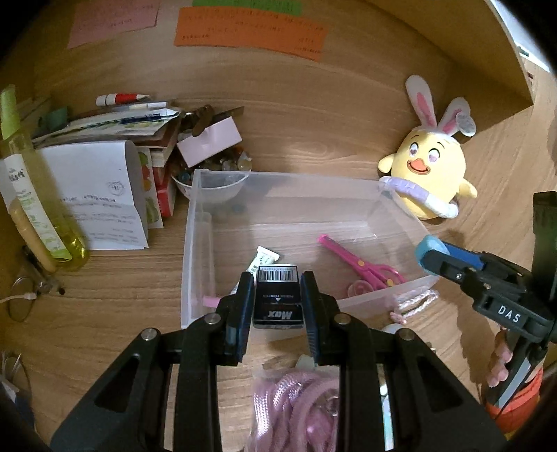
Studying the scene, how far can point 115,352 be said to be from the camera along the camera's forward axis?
124mm

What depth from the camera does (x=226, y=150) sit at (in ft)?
0.869

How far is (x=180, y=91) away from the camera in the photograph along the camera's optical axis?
226 millimetres

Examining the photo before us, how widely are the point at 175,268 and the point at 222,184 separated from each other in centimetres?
10.5

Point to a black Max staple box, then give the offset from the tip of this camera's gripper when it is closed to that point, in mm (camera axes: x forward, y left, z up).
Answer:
(277, 299), offset (-22, 0, -4)

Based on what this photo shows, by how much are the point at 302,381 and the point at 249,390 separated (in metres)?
0.046

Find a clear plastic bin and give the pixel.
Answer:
(205, 264)

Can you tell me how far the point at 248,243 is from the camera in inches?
9.87

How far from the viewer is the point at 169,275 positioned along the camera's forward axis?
199mm

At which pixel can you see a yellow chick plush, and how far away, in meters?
(429, 170), 0.289 meters

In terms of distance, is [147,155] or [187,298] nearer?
[187,298]

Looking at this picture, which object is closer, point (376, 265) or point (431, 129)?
point (376, 265)

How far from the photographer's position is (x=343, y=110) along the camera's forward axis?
12.23 inches

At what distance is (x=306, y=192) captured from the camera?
257 millimetres

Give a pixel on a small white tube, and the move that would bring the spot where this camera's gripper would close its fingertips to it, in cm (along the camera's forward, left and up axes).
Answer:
(262,258), offset (8.6, 1.6, 0.1)

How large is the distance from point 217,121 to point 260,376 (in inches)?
10.34

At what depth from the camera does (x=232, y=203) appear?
0.248m

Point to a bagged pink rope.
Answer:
(296, 406)

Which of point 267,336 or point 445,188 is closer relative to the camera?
point 267,336

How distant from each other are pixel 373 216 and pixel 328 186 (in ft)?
0.342

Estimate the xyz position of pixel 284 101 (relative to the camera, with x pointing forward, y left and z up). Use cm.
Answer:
(28.0, -0.9, 18.4)

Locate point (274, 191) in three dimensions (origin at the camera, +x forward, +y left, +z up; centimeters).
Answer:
(24.7, 0.4, 4.0)
